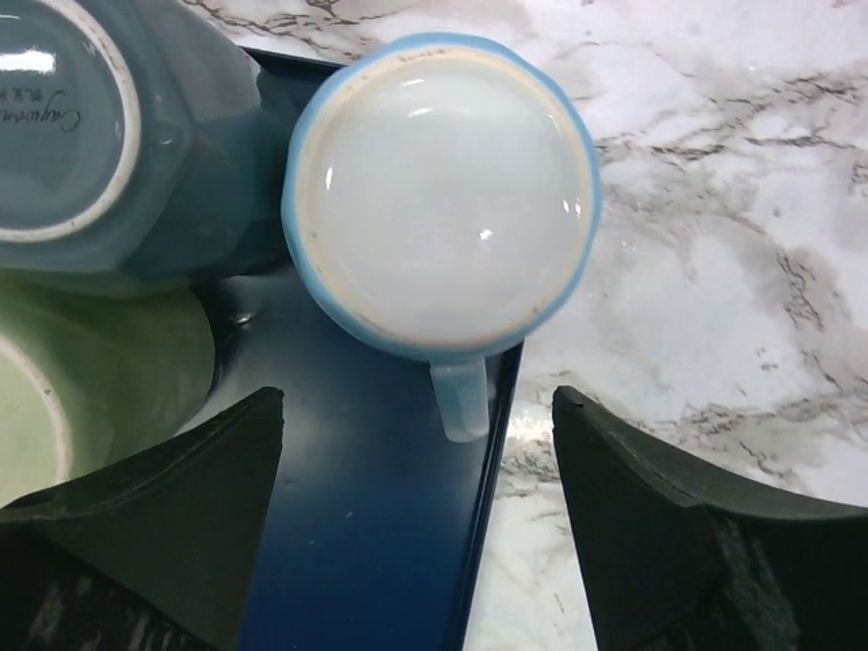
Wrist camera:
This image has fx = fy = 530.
Splitting the photo into two halves along a vertical line through the gripper, is the grey-blue mug near [145, 132] missing from the right or left part? Format: JSON Answer: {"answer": "right"}
If the photo were a map with north at the top, would the grey-blue mug near [145, 132] be south of the pale green mug near [103, 376]? Format: JSON Answer: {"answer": "no"}
Viewing this photo on a small screen that starts at the top and scrolls down, which of the pale green mug near [103, 376] or the grey-blue mug near [145, 132] comes into view first? Format: JSON Answer: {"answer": "the grey-blue mug"}
Holding the gripper still, which way must the pale green mug near [103, 376] be shifted, left or right as the camera sees it, to end up at the gripper? Format: JSON Answer: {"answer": "right"}
With pixel columns counted from the left edge, is the centre column minus the grey-blue mug near [145, 132]'s column positive or negative? Format: JSON Answer: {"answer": "positive"}
